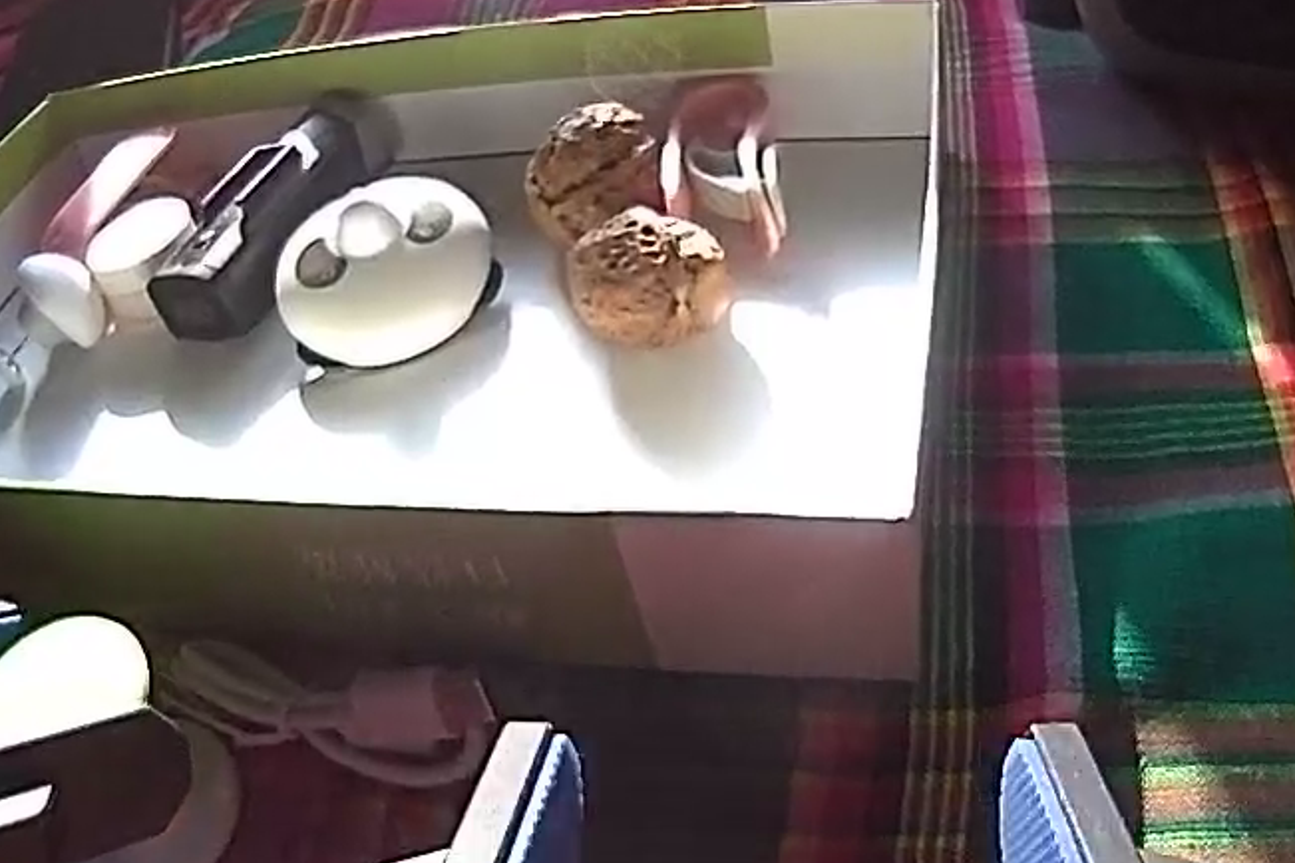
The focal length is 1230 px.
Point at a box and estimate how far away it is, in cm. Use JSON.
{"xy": [384, 527], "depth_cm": 15.8}
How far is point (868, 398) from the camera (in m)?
0.211
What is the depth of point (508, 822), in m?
0.100
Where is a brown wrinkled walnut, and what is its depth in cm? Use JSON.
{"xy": [649, 277], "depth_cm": 21.0}
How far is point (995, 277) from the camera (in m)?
0.234
